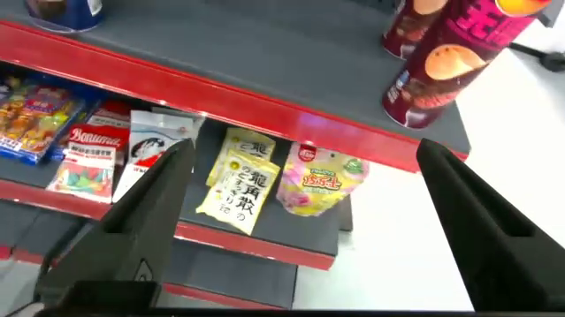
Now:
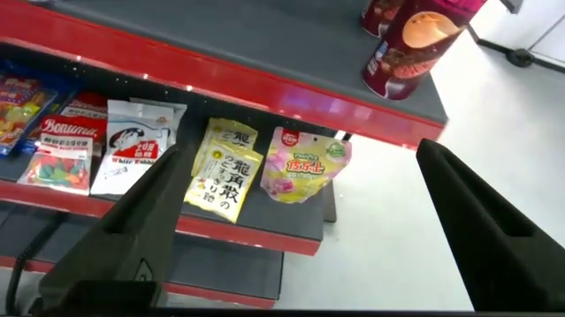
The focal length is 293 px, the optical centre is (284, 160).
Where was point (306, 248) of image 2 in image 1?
[320, 262]
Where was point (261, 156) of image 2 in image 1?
[278, 168]
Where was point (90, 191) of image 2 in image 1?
[112, 199]
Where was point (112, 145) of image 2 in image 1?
[134, 154]
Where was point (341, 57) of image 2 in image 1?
[360, 82]
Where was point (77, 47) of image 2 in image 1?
[100, 75]
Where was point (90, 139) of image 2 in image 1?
[114, 149]
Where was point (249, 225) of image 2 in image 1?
[264, 237]
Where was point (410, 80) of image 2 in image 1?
[432, 111]
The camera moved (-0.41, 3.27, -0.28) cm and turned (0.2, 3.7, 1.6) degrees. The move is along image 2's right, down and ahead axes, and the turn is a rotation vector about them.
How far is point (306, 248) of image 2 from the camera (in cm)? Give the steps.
Match in image 1: (320, 262)
Lens distortion: small
With the camera's turn undone = (320, 262) rotated by (-0.2, -3.7, -1.6) degrees = (304, 262)
Shift in y = 262 - 248 = 14 px
Pixels from centre = 262 - 160 = 102 px
Depth = (focal length * move down - pixels from centre * move ahead) / shift = (293 * 3.27 - 102 * (-0.28)) / 14 = (958.11 - (-28.56)) / 14 = 986.67 / 14 = 70.5 cm
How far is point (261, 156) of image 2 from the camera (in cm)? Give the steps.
Match in image 1: (278, 168)
Lens distortion: small
With the camera's turn undone = (278, 168) rotated by (-0.2, -3.7, -1.6) degrees = (259, 169)
Shift in y = 169 - 156 = 13 px
Pixels from centre = 169 - 160 = 9 px
Depth = (focal length * move down - pixels from centre * move ahead) / shift = (293 * 3.27 - 9 * (-0.28)) / 13 = (958.11 - (-2.52)) / 13 = 960.63 / 13 = 73.9 cm
